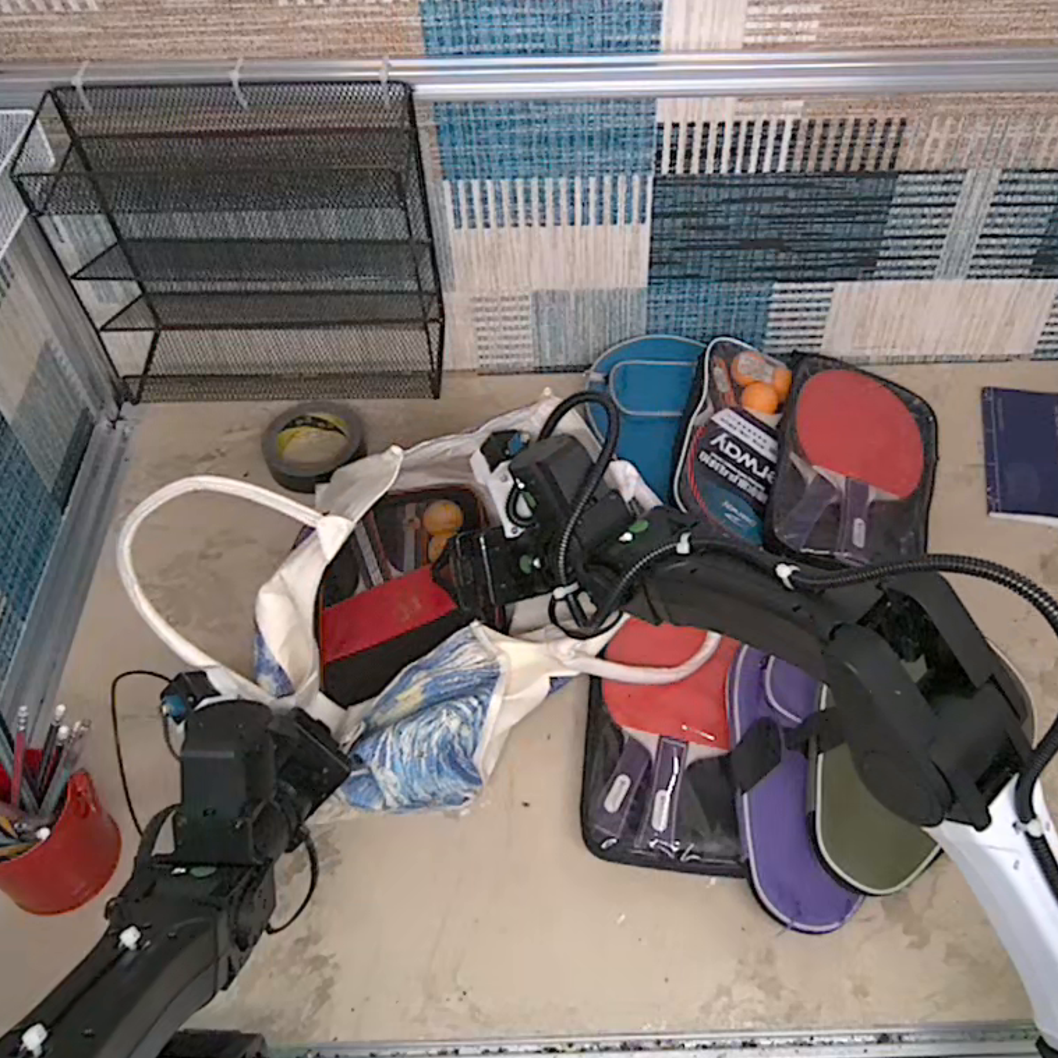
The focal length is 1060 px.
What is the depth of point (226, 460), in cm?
116.6
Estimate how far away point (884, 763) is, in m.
0.61
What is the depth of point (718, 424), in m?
1.09
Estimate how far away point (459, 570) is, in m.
0.90
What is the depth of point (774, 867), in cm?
83.1
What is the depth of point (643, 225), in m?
1.12
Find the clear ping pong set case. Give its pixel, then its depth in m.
(729, 449), 1.083 m
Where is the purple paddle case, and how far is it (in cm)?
(781, 855), 84.5 cm
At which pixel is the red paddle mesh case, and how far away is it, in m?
(855, 495), 1.064 m
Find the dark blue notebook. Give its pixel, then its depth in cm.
(1051, 455), 114.1 cm
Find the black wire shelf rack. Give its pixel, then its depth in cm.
(283, 230), 111.8 cm
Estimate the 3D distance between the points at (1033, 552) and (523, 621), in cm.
52.6
